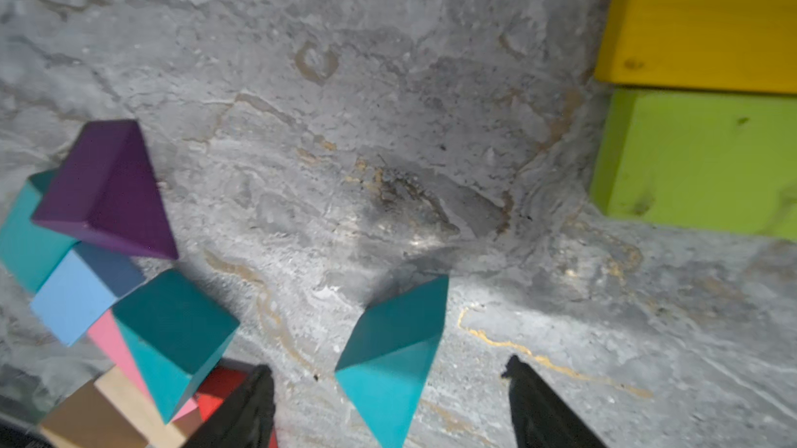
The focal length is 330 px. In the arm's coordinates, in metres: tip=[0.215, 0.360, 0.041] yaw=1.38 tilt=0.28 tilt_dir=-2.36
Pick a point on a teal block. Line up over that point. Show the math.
Teal block: at (30, 249)
Going straight down, the gripper lands at: (397, 380)
Offset right in the image ≈ -0.176 m
Offset up in the image ≈ 0.009 m
Image right, in the arm's axes = (cos(yaw), sin(yaw)) = (cos(1.38), sin(1.38)) = (0.190, 0.982)
Image up, in the arm's axes = (-sin(yaw), cos(yaw)) = (-0.982, 0.190)
Move = offset right × image right + offset up × image up = -0.176 × (0.190, 0.982) + 0.009 × (-0.982, 0.190) = (-0.042, -0.171) m
New position = tip + move = (0.215, 0.360) + (-0.042, -0.171) = (0.173, 0.189) m
Length of the move = √((-0.042)² + (-0.171)²) = 0.176 m
Lined up to begin with (within 0.02 m)? 0.176 ≥ 0.02, so no
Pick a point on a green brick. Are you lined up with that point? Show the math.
Green brick: at (747, 164)
Going straight down, the gripper lands at: (397, 380)
Offset right in the image ≈ 0.080 m
Offset up in the image ≈ 0.061 m
Image right, in the arm's axes = (cos(yaw), sin(yaw)) = (cos(1.38), sin(1.38)) = (0.190, 0.982)
Image up, in the arm's axes = (-sin(yaw), cos(yaw)) = (-0.982, 0.190)
Move = offset right × image right + offset up × image up = 0.080 × (0.190, 0.982) + 0.061 × (-0.982, 0.190) = (-0.045, 0.090) m
New position = tip + move = (0.215, 0.360) + (-0.045, 0.090) = (0.170, 0.450) m
Length of the move = √((-0.045)² + 0.090²) = 0.101 m
Lined up (within 0.02 m)? 0.101 ≥ 0.02, so no
